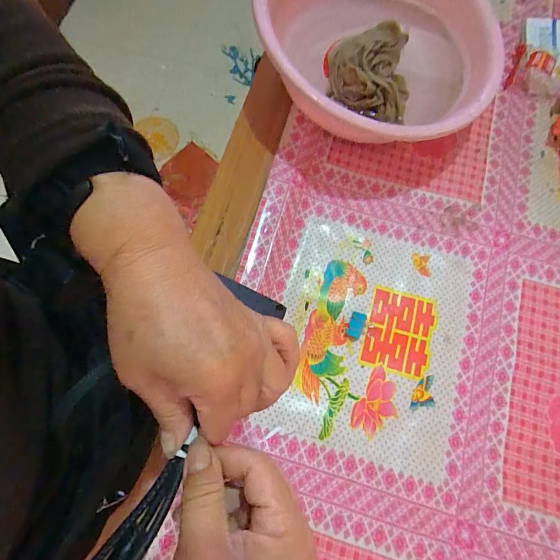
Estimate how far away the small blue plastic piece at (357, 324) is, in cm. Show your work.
Edge pixels: (361, 312), (351, 338)
Physical size ~ 3.6 cm
Apparent size = sqrt((361 - 351)**2 + (338 - 312)**2) = 28 px
Focal length ~ 360 px
Depth = focal length * physical size / apparent size = 360 * 3.6 / 28 = 46.3 cm
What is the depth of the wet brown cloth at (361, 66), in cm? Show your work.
Edge pixels: (386, 20), (386, 123)
Physical size ~ 14.2 cm
Apparent size = 123 - 20 = 103 px
Depth = focal length * physical size / apparent size = 360 * 14.2 / 103 = 49.6 cm
